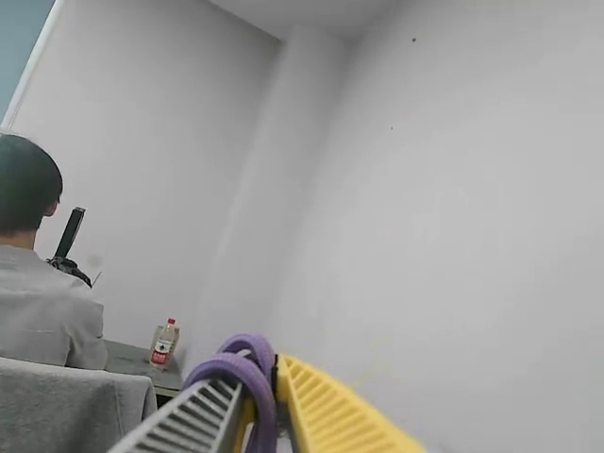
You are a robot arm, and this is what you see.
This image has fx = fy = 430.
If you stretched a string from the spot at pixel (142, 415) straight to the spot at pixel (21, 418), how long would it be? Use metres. About 0.159 metres.
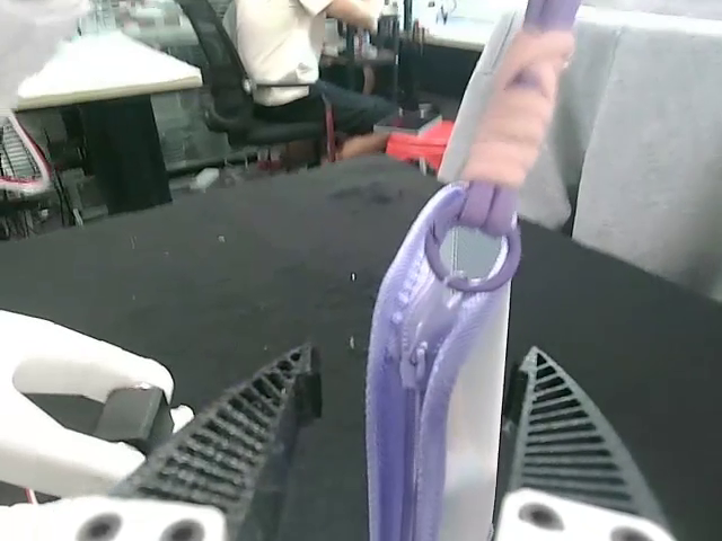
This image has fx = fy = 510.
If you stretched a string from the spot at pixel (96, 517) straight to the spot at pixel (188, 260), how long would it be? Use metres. About 0.483 metres.
